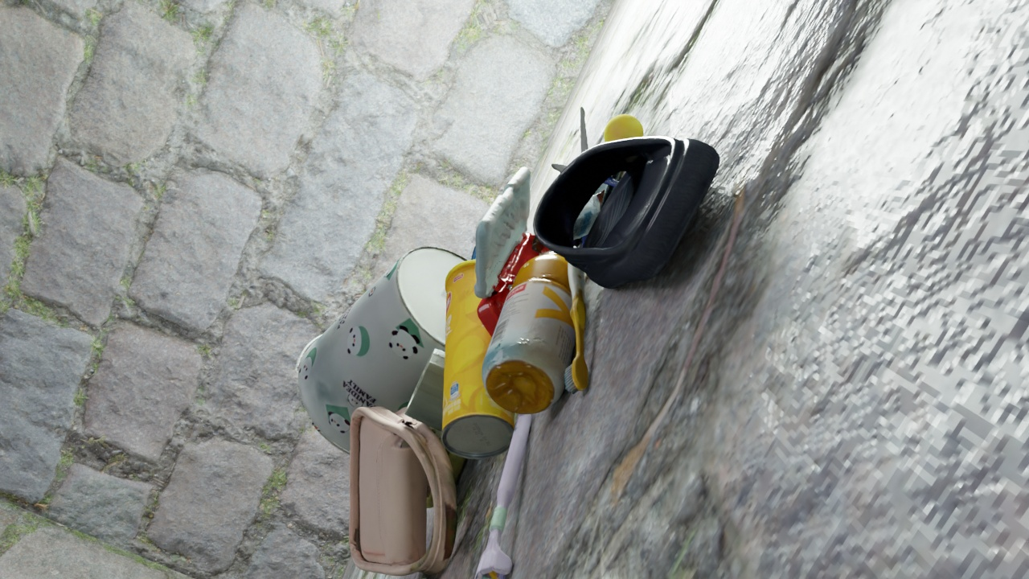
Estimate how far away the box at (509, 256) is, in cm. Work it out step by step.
Edge pixels: (525, 167), (488, 334)
Real size parallel to the image plane ≈ 17.8 cm
Size in the image = √((525 − 488)² + (334 − 167)²) = 171 px
Focal length ≈ 740 px
Depth = focal length × real size / size in the image = 740 × 17.8 / 171 = 77.0 cm
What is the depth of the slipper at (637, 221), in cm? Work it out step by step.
Edge pixels: (701, 141), (596, 284)
Real size parallel to the image plane ≈ 12.5 cm
Size in the image = √((701 − 596)² + (284 − 141)²) = 177 px
Depth = focal length × real size / size in the image = 740 × 12.5 / 177 = 52.3 cm
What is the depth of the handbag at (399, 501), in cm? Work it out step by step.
Edge pixels: (403, 413), (401, 575)
Real size parallel to the image plane ≈ 18.1 cm
Size in the image = √((403 − 401)² + (575 − 413)²) = 162 px
Depth = focal length × real size / size in the image = 740 × 18.1 / 162 = 82.7 cm
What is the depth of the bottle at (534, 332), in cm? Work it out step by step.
Edge pixels: (560, 256), (509, 411)
Real size parallel to the image plane ≈ 14.2 cm
Size in the image = √((560 − 509)² + (411 − 256)²) = 163 px
Depth = focal length × real size / size in the image = 740 × 14.2 / 163 = 64.5 cm
